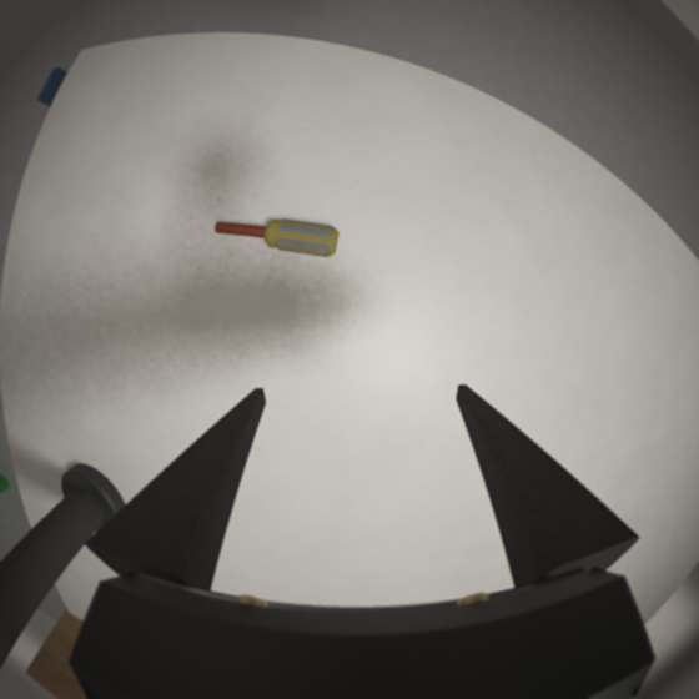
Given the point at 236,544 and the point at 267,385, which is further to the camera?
the point at 236,544

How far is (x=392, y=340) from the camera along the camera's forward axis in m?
0.24

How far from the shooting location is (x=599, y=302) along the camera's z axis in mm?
244

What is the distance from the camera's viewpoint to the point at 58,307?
0.22 metres

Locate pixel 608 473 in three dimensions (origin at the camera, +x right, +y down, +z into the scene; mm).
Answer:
(322, 154, 287)

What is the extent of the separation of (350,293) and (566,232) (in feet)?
0.67

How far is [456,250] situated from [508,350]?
0.309ft

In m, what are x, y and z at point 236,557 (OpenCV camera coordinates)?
(-0.120, 0.222, 0.279)

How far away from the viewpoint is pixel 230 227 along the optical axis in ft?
0.67

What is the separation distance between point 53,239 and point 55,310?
71 millimetres

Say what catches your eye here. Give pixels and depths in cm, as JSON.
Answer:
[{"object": "screwdriver", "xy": [288, 235], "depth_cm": 20.2}]

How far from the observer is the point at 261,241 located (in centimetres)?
22.2

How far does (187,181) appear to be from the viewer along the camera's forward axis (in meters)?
0.21

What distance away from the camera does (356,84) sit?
7.84 inches

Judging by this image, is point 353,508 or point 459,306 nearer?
point 459,306

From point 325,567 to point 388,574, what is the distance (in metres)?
0.07

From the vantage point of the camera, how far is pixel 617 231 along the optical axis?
0.23 m

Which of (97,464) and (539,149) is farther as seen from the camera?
(97,464)
